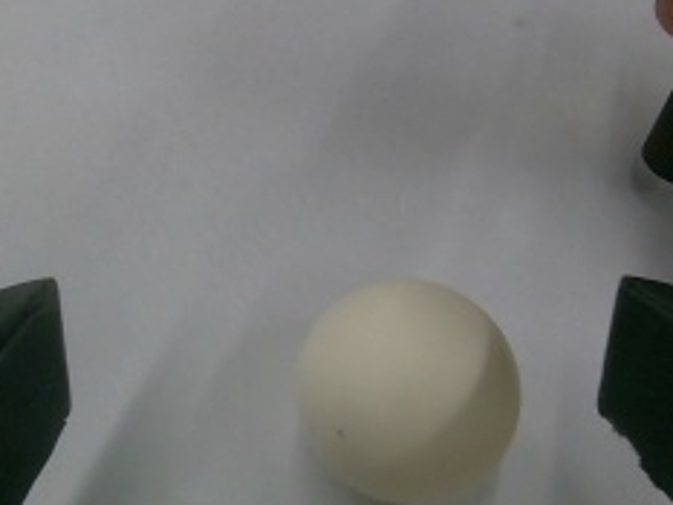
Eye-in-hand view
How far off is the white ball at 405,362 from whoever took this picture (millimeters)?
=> 103 millimeters
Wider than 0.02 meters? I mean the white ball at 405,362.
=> yes
